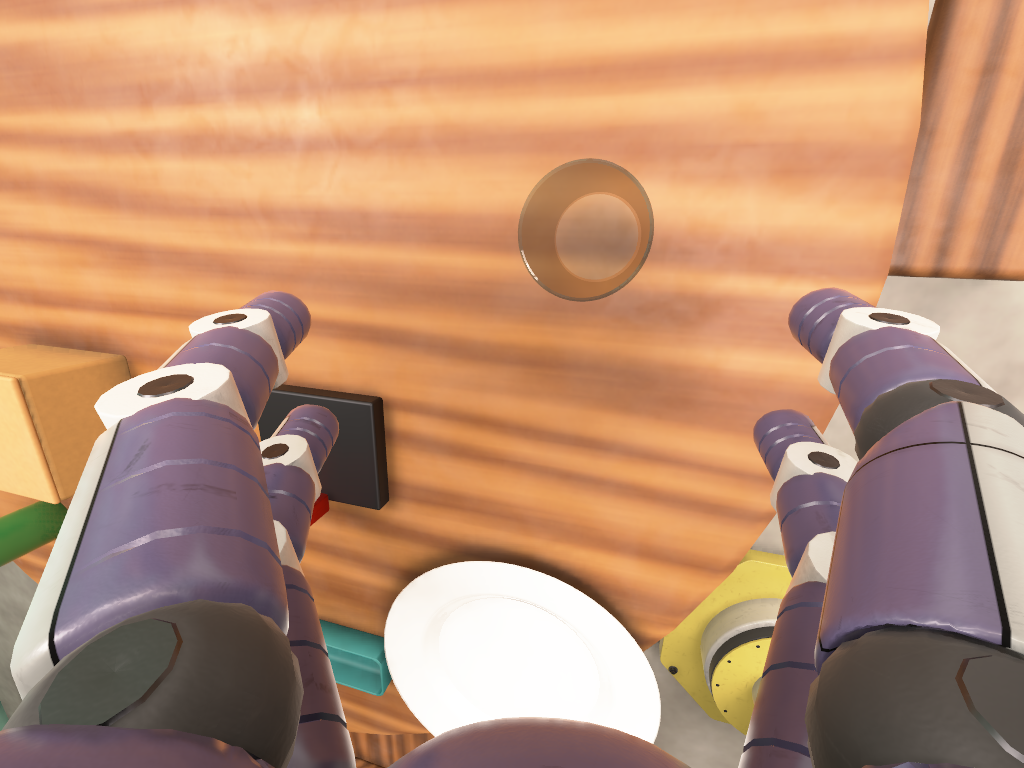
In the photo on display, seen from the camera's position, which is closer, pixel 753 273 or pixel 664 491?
pixel 753 273

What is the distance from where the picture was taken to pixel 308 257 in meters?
0.37

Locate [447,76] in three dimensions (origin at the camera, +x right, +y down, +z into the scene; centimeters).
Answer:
(-4.5, -21.4, 29.7)

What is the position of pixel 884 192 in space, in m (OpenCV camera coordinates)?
(0.220, -0.113, 0.253)

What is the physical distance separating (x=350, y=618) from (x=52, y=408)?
360mm

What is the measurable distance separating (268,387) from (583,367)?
23.4 cm

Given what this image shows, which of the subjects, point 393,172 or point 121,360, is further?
point 121,360

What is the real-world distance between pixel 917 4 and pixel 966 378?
25.8cm

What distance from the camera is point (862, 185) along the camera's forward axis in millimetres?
254

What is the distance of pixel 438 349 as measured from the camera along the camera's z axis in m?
0.36

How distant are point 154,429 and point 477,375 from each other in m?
0.27

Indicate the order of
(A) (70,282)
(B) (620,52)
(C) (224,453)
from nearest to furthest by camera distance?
1. (C) (224,453)
2. (B) (620,52)
3. (A) (70,282)

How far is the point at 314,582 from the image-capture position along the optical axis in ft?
1.59

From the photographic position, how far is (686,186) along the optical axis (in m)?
0.28

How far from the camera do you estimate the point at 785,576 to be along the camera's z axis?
3.478 feet

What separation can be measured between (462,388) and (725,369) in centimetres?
20.4

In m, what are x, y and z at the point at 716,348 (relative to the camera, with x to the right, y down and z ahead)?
(0.144, -0.025, 0.302)

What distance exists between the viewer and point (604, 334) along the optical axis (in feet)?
1.05

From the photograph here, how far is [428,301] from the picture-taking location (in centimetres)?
34.9

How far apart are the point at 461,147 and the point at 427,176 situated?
33 mm

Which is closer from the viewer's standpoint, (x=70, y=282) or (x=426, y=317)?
(x=426, y=317)

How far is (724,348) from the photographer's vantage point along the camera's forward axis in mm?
300

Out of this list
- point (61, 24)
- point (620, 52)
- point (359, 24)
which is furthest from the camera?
point (61, 24)
